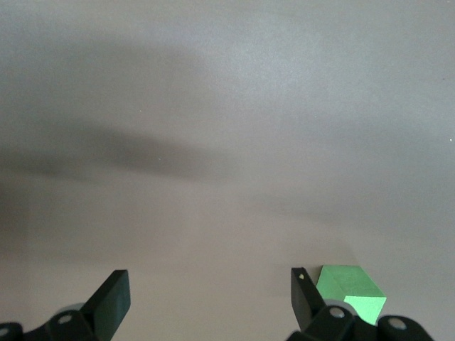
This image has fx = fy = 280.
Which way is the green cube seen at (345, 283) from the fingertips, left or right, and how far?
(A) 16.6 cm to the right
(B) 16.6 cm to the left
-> A
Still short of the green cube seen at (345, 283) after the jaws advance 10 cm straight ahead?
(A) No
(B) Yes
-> B
